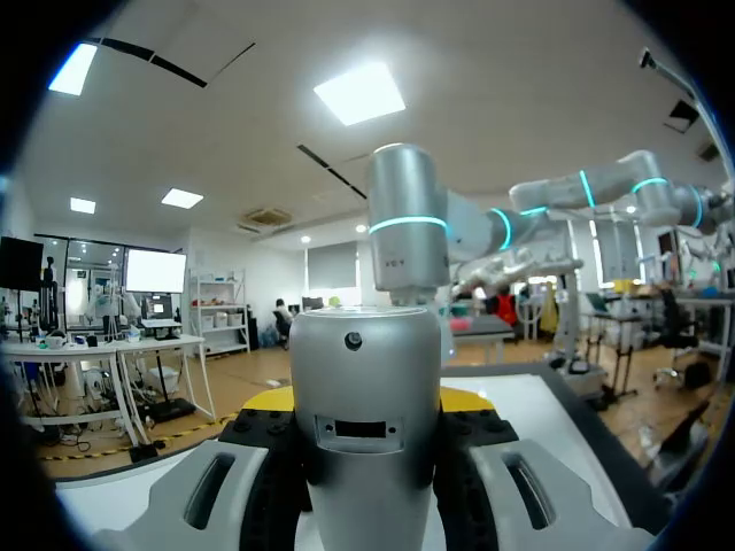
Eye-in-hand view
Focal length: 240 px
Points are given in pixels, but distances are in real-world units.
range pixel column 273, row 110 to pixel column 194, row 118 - 78 centimetres
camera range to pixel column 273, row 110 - 160 centimetres
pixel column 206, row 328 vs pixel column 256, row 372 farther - pixel column 206, row 328
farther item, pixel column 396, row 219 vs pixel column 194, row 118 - pixel column 194, row 118
